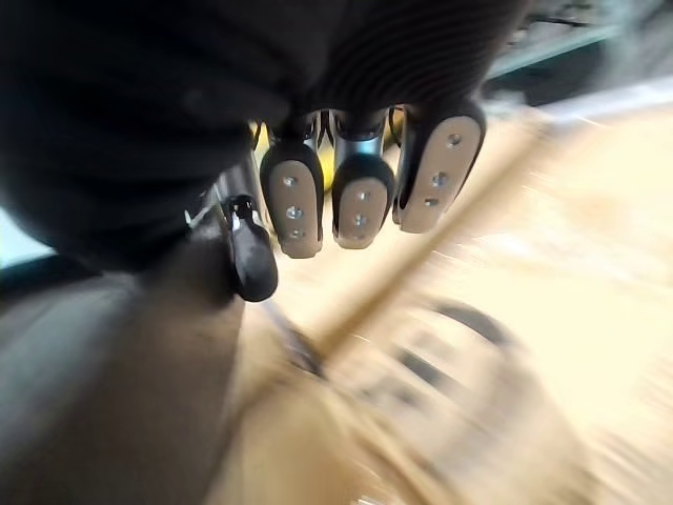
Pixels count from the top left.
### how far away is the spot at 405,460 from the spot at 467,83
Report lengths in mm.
134 millimetres

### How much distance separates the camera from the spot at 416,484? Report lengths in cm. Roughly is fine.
12 centimetres

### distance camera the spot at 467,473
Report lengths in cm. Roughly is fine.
11 centimetres

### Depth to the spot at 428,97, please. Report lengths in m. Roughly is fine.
0.07 metres

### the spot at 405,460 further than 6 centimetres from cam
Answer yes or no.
Yes

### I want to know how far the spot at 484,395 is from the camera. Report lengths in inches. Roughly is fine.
5 inches

